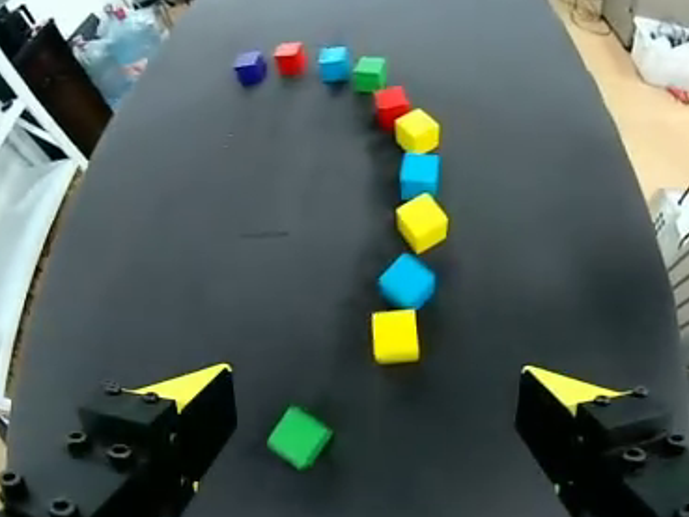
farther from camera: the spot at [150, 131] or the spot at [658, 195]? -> the spot at [658, 195]
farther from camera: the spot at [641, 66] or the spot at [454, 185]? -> the spot at [641, 66]
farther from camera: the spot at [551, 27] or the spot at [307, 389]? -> the spot at [551, 27]
